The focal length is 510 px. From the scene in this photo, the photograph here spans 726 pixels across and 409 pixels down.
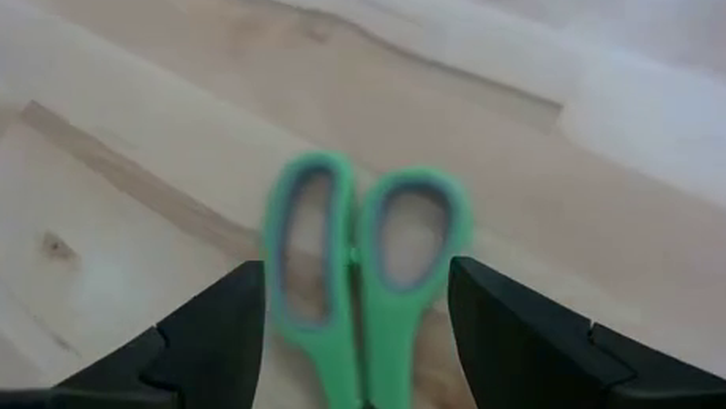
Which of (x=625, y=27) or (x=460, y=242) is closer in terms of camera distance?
(x=460, y=242)

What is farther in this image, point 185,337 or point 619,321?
point 619,321

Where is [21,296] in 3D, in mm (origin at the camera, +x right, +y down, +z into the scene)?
(-142, 38, 201)

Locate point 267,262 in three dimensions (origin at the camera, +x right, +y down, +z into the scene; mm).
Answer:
(-35, 21, 186)

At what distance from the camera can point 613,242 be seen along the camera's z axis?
7.02 inches

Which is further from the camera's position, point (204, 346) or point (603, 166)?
point (603, 166)

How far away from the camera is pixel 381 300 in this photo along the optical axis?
0.562ft

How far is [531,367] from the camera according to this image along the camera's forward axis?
7.6cm

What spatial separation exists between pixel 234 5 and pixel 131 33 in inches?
2.10

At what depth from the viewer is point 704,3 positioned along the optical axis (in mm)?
203

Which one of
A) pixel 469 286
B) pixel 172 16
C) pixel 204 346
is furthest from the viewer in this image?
pixel 172 16

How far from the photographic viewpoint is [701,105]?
0.19m

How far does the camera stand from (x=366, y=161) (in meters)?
0.20

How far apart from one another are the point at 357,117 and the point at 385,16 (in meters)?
0.05

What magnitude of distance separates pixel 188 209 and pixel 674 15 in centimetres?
20.2

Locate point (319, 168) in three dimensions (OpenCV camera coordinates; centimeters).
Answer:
(-1.7, -1.4, 19.7)

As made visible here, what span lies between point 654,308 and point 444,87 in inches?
4.16

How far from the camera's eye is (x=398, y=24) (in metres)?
0.22

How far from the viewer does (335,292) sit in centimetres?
17.4

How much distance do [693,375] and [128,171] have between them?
208mm

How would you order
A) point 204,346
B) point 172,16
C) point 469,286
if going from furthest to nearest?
1. point 172,16
2. point 469,286
3. point 204,346

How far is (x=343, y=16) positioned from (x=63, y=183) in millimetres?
144

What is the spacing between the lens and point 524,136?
0.20 m
